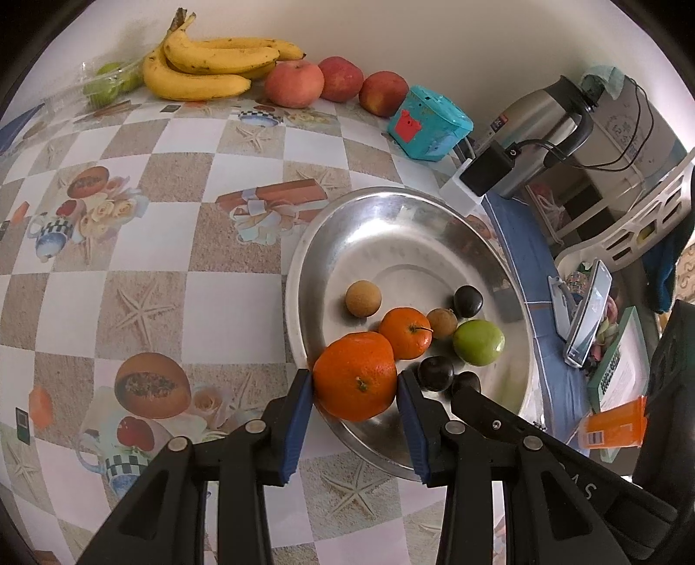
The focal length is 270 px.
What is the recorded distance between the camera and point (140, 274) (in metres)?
0.139

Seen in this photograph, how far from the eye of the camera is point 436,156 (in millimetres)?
319

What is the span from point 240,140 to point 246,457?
0.870 feet

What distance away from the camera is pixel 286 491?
0.130 metres

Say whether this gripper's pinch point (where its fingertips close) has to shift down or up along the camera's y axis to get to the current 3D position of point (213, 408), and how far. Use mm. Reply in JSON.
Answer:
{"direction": "down", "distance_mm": 25}

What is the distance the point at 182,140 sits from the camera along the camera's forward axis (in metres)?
0.183

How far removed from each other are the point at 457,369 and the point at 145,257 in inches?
10.33

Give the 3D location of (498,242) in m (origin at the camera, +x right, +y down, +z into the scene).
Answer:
(0.203, -0.088, 0.323)

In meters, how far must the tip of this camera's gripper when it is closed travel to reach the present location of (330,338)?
0.051

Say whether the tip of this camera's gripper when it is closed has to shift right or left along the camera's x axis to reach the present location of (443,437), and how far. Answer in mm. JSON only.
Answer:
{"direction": "right", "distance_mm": 30}

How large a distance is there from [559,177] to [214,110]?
2.857ft

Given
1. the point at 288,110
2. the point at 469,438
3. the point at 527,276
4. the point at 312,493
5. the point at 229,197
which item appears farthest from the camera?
the point at 527,276

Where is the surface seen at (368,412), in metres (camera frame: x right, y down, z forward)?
(0.007, 0.047, 0.112)

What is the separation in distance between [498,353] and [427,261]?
0.353ft

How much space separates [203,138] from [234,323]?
19.2cm

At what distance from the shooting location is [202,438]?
0.123 meters

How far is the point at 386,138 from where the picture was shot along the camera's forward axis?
12.11 inches

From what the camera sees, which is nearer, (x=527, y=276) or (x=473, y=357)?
(x=473, y=357)

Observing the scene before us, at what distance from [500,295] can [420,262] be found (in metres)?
0.097

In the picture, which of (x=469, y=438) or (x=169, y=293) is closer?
(x=469, y=438)

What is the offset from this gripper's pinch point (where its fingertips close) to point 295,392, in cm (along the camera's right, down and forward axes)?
(-2.2, 0.0, -2.9)

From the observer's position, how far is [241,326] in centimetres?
15.9

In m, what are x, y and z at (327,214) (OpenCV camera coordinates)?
(-0.017, -0.063, 0.175)

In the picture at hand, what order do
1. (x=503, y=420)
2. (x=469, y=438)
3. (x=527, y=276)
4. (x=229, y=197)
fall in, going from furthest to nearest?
1. (x=527, y=276)
2. (x=229, y=197)
3. (x=503, y=420)
4. (x=469, y=438)

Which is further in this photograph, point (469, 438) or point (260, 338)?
point (260, 338)

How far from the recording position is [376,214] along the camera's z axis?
8.49 inches

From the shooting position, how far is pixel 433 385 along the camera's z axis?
18.1 centimetres
